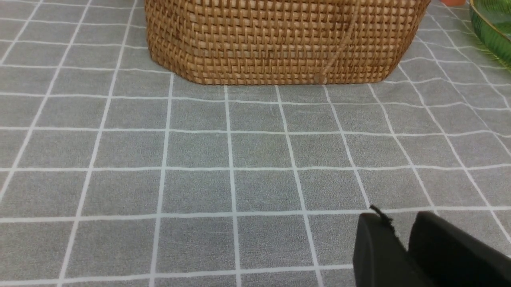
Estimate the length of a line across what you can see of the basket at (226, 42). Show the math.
Physical size ≈ 25.3 cm
Edges: (147, 42), (410, 42)
Apparent size = 410 - 147 = 263 px
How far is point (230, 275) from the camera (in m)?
0.21
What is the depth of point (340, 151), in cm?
29.6
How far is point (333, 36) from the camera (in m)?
0.32
